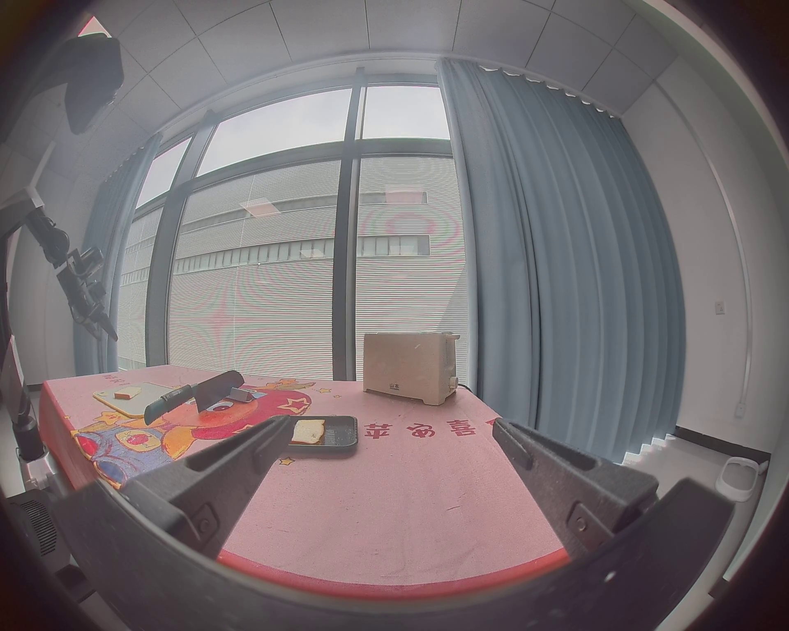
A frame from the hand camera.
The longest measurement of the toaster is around 0.24 m.
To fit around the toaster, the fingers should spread 0.15 m.
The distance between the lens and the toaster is 0.49 m.
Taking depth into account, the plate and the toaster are 0.24 m apart.
